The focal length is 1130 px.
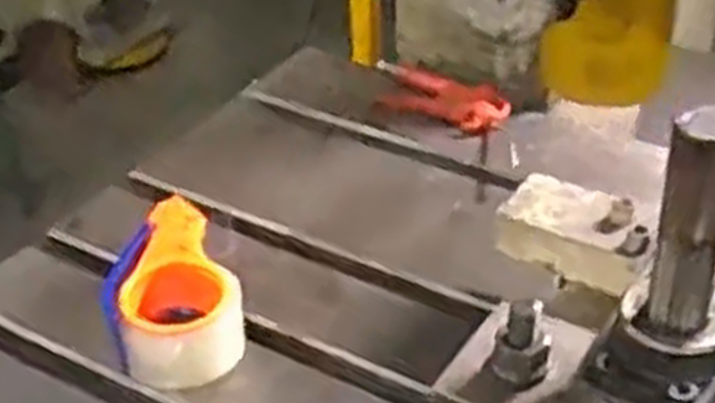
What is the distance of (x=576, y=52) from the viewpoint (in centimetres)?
43.5

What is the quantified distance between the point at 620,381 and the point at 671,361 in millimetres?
35

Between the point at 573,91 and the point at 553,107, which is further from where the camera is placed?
the point at 553,107

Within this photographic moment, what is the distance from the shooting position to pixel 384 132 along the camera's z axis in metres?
1.136

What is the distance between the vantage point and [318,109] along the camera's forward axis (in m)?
1.161

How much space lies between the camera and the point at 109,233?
3.527ft

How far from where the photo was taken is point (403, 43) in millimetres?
1229

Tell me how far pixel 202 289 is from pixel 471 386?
0.240 metres

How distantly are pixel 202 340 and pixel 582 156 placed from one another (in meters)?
0.470

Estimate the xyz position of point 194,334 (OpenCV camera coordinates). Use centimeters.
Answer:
(-12.2, 10.0, 85.1)

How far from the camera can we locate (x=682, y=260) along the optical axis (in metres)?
0.629

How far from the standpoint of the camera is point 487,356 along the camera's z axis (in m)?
0.735

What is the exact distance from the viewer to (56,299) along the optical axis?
3.115 feet

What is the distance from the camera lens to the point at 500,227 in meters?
0.871

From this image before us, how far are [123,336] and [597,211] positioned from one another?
36.9 centimetres

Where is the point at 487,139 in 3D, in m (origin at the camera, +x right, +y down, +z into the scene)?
(0.126, -0.060, 1.091)

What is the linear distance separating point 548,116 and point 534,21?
82.3 cm

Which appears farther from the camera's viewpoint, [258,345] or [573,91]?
[258,345]

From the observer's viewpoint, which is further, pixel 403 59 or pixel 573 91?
pixel 403 59

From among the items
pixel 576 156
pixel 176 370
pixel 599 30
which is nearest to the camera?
pixel 599 30

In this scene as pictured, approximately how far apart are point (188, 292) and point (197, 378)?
2.60 inches

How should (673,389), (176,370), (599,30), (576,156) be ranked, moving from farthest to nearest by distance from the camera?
(576,156) > (176,370) > (673,389) > (599,30)

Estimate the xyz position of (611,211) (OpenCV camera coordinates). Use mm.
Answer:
(194, 8, 855)
